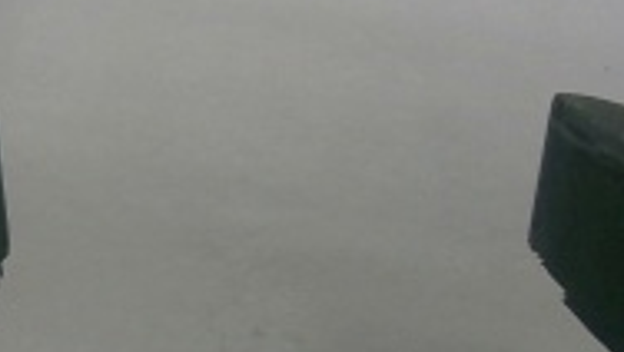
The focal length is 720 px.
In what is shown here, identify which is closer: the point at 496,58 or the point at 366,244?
the point at 366,244

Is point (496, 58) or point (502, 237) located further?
point (496, 58)

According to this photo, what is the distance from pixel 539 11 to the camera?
180mm

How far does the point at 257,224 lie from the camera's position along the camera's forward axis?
15.0cm

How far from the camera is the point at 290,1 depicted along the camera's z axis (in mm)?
179

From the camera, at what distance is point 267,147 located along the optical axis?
0.159 metres

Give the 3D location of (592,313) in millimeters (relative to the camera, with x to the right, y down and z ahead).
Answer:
(33, 16, 92)

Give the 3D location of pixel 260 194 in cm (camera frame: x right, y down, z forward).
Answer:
(-1.1, 0.4, 15.3)

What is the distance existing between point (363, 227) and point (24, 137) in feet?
0.257

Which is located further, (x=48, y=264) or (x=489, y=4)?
(x=489, y=4)

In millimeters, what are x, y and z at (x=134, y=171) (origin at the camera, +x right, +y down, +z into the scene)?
(-39, -1, 155)

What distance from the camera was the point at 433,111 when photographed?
16.5 cm

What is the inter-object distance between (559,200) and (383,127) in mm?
70

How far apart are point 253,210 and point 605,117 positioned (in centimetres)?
7.7

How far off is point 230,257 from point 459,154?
54 millimetres

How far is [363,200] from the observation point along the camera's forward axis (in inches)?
6.05

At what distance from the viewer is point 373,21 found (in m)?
0.177

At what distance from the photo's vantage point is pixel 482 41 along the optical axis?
0.175 m

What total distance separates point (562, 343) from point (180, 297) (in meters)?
0.072

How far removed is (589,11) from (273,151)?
0.277ft

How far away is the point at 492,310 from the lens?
0.470ft
